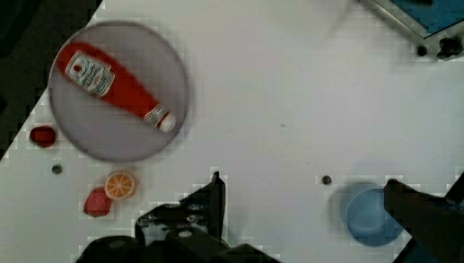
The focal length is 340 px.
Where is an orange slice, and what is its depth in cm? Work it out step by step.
Location: (120, 184)
Edge pixels: (120, 172), (120, 198)
Apparent size = 198 - 172 = 26 px
True size ≈ 4.2 cm
Distance = focal length · true size / apparent size = 340 · 4.2 / 26 = 54.9 cm
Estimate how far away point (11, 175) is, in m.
0.580
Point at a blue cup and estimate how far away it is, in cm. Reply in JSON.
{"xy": [368, 218], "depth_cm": 59.0}
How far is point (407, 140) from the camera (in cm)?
60.9
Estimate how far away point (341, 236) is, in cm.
60.2
